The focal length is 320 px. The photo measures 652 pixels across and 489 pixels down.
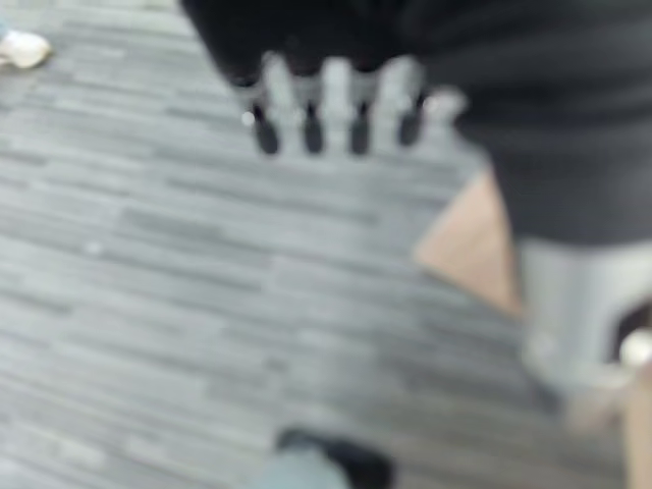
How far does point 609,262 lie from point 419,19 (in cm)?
12.5

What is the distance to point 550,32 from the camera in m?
0.09

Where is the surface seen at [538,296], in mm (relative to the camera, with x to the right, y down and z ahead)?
(104, 17, 162)

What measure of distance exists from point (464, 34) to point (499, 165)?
4.9 cm

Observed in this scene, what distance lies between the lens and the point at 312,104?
0.554 feet

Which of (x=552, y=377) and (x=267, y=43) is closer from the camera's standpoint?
(x=267, y=43)

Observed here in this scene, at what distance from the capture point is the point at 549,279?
151mm

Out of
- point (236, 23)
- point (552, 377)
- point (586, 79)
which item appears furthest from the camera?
point (552, 377)

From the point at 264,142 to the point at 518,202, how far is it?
0.436 ft

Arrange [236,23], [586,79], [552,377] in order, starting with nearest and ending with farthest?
[586,79] < [236,23] < [552,377]

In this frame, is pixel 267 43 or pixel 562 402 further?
pixel 562 402

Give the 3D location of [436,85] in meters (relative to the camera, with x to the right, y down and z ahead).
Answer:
(0.036, -0.063, 0.112)

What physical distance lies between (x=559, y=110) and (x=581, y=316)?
104 millimetres

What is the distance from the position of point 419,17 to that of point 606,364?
0.19 metres

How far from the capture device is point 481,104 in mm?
111

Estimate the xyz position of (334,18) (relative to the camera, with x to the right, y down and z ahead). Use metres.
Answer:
(0.001, -0.091, 0.119)

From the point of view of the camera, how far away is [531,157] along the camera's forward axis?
0.12 meters

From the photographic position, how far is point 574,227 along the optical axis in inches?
5.17

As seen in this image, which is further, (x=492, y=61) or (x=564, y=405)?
(x=564, y=405)

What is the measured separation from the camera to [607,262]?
13.7 cm

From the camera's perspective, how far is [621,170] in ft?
0.37

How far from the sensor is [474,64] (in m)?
0.10

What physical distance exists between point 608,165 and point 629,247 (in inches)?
1.72
